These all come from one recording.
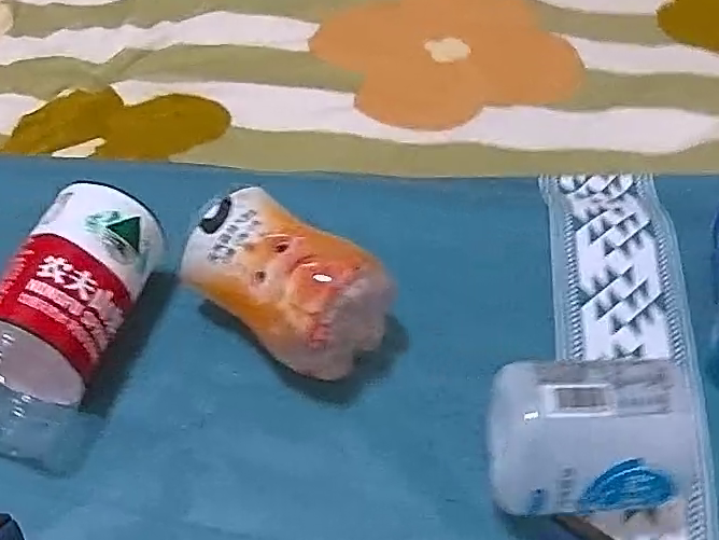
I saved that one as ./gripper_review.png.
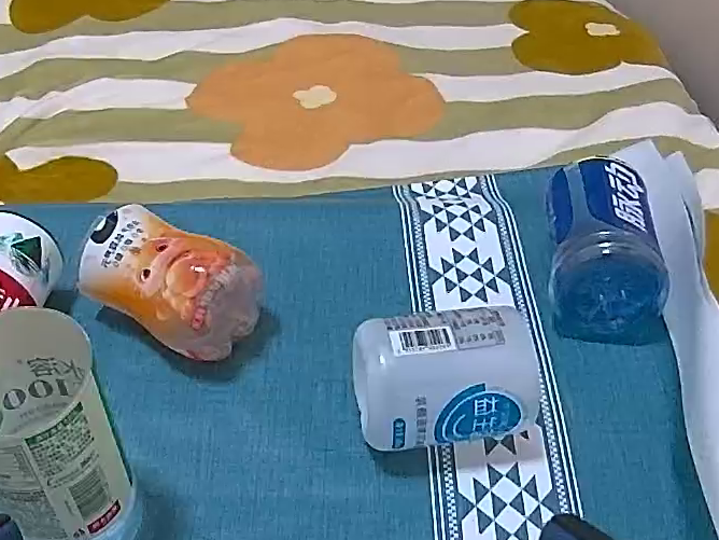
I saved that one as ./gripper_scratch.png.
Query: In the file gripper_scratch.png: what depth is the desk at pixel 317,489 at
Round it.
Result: 36 centimeters
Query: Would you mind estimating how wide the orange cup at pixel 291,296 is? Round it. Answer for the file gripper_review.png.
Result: 6 centimeters
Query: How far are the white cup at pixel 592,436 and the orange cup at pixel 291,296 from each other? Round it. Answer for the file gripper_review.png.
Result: 13 centimeters
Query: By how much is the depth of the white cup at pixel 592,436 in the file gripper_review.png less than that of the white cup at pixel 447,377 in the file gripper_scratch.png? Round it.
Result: 6 centimeters
